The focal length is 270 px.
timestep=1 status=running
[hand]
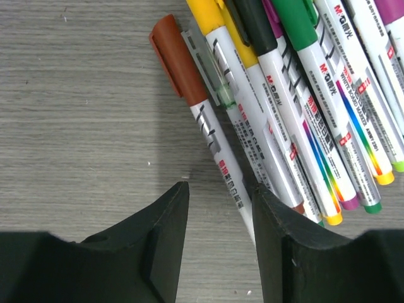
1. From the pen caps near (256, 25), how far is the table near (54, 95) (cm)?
11.0 centimeters
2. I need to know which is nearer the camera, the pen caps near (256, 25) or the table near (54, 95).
The pen caps
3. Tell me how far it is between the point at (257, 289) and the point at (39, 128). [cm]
16.4 centimeters
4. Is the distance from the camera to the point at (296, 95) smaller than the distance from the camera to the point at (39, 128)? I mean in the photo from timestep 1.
Yes
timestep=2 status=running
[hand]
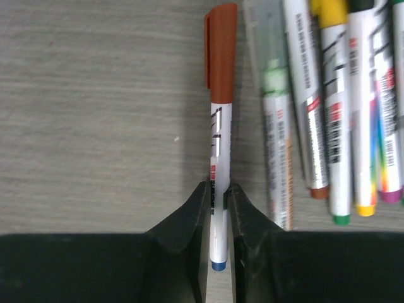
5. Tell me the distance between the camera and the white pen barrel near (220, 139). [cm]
13.2 centimeters
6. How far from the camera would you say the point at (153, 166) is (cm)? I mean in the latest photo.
15.3 centimeters
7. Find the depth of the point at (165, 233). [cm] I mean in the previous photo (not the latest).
8.8 centimeters
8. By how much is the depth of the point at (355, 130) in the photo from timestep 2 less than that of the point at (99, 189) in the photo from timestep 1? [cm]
4.4 centimeters
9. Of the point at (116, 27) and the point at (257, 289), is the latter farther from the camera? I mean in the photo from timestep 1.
Yes
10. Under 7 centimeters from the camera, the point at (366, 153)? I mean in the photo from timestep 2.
No
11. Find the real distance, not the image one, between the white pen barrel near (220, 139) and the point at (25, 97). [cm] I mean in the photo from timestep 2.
10.5 centimeters
